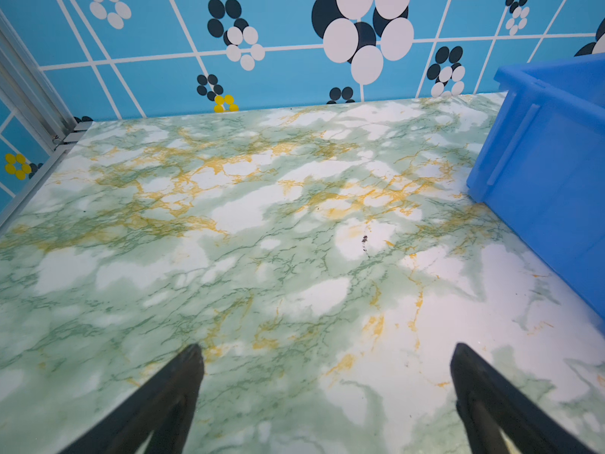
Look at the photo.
Along the camera's viewing axis, the bin located at column 575, row 188 is 170 mm out.
Along the camera's viewing axis, pixel column 124, row 316 is 191 mm out.
Along the camera's viewing axis, pixel column 370, row 16 is 356 mm out.
Along the camera's viewing axis, pixel column 183, row 60 is 357 mm out.
Along the camera's viewing axis, pixel column 407, row 40 is 386 mm out.
Along the camera's viewing axis, pixel column 164, row 295 is 200 mm out.
Along the camera's viewing axis, pixel column 272, row 333 is 182 mm out.
